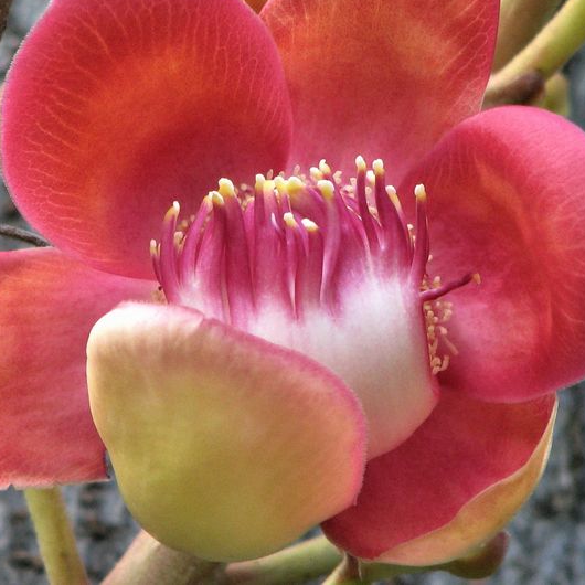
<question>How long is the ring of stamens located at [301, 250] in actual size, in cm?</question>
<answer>My estimate is 3.7 cm.</answer>
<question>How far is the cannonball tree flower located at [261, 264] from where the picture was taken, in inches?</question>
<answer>Looks like 9.1 in.</answer>
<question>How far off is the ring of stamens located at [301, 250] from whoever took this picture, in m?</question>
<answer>I'd estimate 0.232 m.</answer>
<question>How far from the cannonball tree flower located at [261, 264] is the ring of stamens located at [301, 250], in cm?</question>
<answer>About 0.5 cm, straight-line.</answer>
